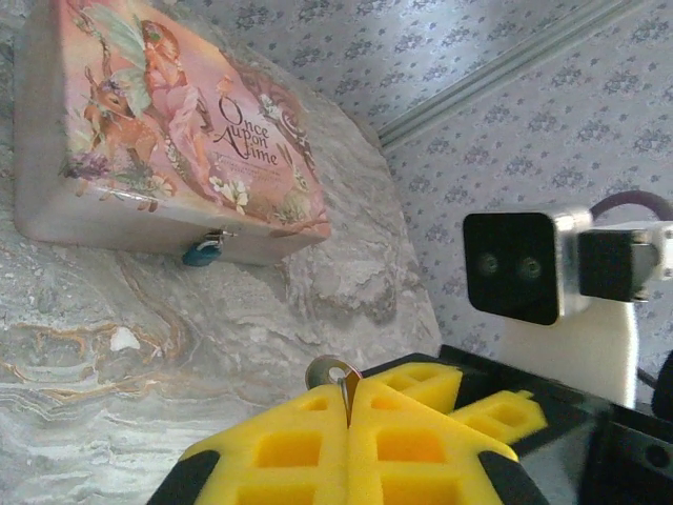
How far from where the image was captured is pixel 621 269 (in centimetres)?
13.2

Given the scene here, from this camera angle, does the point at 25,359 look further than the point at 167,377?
No

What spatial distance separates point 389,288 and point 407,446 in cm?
59.8

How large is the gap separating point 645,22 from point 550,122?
200 millimetres

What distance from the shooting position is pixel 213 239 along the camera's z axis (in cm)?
33.0

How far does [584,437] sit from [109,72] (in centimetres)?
31.8

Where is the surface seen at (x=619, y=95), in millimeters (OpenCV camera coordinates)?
(471, -267, 690)

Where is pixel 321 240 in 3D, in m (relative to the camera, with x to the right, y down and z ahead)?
(-0.020, -0.013, 0.413)

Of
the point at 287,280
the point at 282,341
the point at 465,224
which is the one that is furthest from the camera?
the point at 287,280

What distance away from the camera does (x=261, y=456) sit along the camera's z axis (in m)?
0.069

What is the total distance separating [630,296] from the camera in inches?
5.18

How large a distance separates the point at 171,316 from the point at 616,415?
12.14 inches

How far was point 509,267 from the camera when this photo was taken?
15.3cm

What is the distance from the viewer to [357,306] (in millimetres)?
569

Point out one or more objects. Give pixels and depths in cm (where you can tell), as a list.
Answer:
- pink box (179, 116): 30.6 cm
- padlock (200, 253): 33.6 cm
- key (328, 372)

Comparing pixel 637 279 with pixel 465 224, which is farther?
pixel 465 224

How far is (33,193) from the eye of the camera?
25.4 centimetres

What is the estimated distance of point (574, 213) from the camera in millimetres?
139
